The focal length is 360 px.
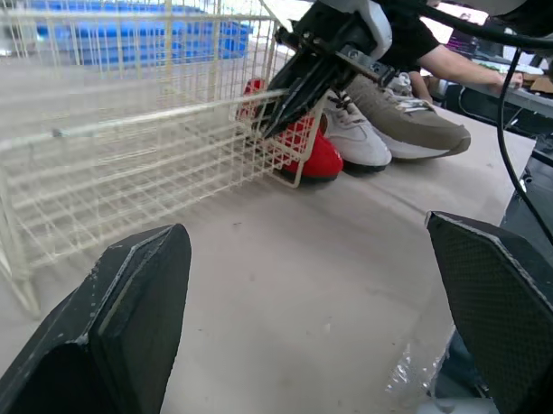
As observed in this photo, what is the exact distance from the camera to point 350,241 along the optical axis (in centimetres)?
29.9

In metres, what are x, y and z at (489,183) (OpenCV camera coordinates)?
(0.274, -0.030, 0.461)

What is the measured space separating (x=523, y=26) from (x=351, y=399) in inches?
12.07

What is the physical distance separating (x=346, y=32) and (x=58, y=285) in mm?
249

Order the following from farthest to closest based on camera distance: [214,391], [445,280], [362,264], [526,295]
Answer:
[362,264]
[214,391]
[445,280]
[526,295]

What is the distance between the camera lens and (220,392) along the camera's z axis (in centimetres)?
17.3

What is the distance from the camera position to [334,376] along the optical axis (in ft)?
0.635

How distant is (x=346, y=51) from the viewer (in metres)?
0.255

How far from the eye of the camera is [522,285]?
6.3 centimetres

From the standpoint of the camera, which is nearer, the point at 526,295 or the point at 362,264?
the point at 526,295

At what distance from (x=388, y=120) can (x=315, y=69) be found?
0.202 meters

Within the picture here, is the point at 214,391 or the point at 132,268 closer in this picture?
the point at 132,268

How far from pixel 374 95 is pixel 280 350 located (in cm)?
36.4

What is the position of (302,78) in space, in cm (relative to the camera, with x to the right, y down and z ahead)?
(1.9, -9.7, 27.2)

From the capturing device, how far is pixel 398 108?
44.6 centimetres

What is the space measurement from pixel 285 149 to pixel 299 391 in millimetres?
214

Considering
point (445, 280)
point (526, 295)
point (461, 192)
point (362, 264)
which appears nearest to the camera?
point (526, 295)

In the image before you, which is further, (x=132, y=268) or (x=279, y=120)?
(x=279, y=120)

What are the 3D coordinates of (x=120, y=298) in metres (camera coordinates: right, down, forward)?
(-0.027, 0.016, 0.061)

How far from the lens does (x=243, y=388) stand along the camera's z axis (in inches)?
6.98

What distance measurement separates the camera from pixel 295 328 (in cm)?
21.5

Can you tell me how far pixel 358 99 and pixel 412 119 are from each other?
0.248 ft

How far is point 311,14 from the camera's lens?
265 mm
